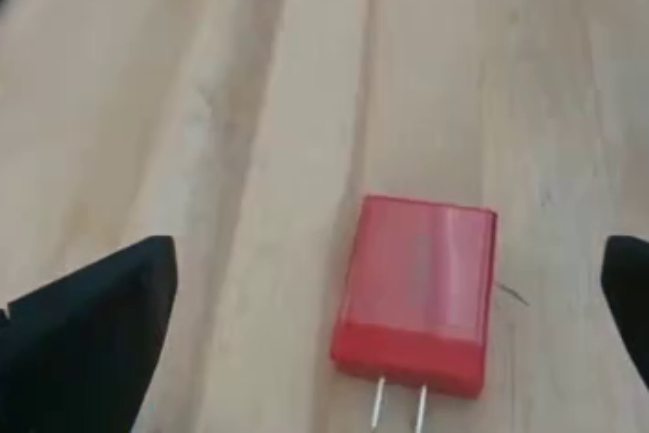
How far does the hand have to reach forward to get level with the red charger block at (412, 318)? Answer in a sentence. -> Depth-wise, along the approach, the red charger block at (412, 318) lies in front of the fingers by 4.8 cm.
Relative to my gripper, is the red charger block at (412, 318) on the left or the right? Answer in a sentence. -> To bring the tool in line with the red charger block at (412, 318), nudge it right.
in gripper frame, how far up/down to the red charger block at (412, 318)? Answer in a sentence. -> The TCP, moving up or down in gripper coordinates to center on the red charger block at (412, 318), needs to go 4.7 cm down.
